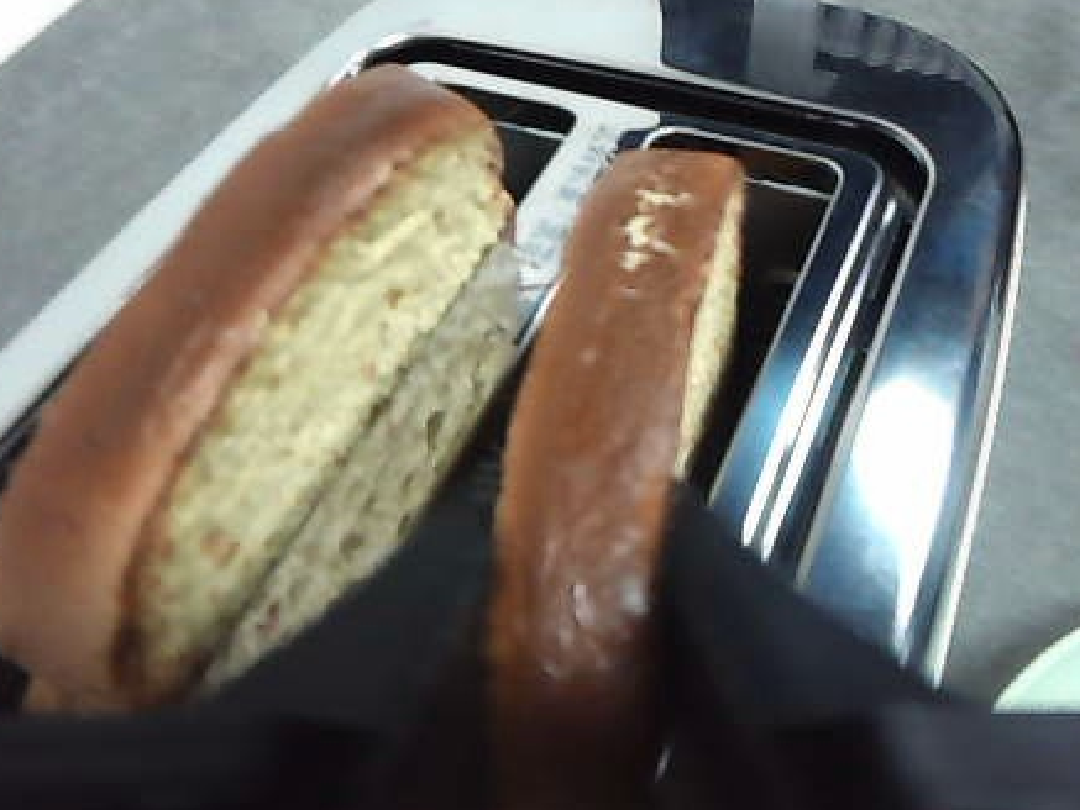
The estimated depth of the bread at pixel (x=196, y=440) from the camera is 5.2 inches.
